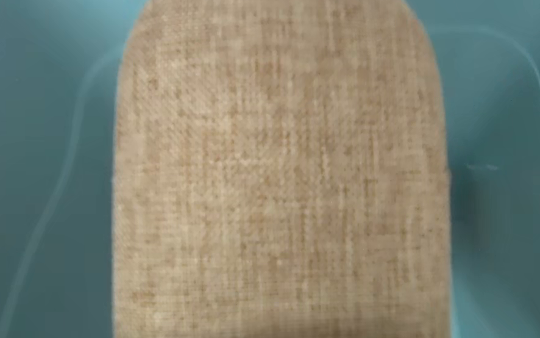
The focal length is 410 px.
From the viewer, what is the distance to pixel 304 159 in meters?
0.067

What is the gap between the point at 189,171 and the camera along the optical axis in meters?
0.066

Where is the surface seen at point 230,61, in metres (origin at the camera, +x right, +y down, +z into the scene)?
(-0.006, -0.016, 0.069)

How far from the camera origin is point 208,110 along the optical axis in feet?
0.221

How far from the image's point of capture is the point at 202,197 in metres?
0.065

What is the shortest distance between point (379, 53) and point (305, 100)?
0.049 ft

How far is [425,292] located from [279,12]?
0.163ft

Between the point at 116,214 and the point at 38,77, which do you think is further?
the point at 38,77

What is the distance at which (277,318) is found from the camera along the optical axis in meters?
0.063

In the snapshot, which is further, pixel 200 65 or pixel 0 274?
pixel 0 274

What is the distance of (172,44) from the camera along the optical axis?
0.070 m

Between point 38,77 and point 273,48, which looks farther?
point 38,77

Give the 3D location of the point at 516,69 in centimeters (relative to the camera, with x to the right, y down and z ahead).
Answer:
(11.2, -4.1, 18.3)

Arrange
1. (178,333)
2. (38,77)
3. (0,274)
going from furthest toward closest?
(38,77)
(0,274)
(178,333)

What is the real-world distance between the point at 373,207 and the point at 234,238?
2.3 centimetres

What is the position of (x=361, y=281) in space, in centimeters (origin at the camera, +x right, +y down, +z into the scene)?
(1.5, 1.7, 6.5)

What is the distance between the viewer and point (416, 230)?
0.067m

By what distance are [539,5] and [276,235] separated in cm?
15.7

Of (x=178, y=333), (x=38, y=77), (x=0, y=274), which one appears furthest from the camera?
(x=38, y=77)

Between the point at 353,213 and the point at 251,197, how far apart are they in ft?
0.055

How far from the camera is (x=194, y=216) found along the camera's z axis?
0.213 ft

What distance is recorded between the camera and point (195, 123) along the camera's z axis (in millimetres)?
67
